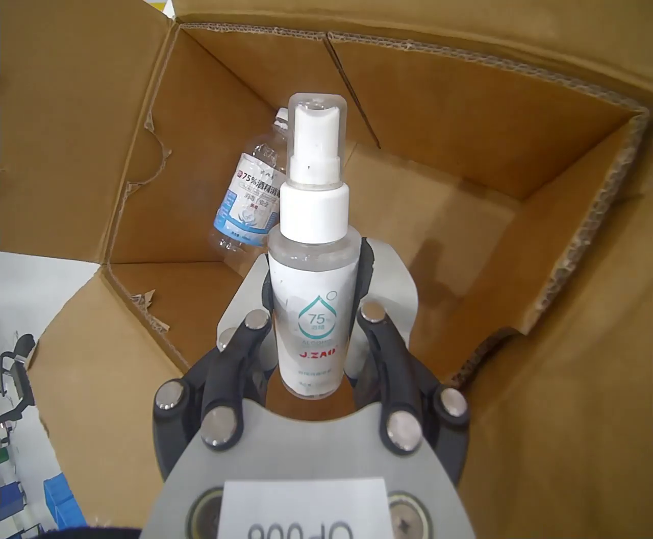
Would the bottle at (314, 247) fit inside a box that only just holds the ribbed white cap at (311, 216)?
No.
Is a small cleared corner of the counter enough for the ribbed white cap at (311, 216) if it's enough for the bottle at (314, 247)?
Yes.
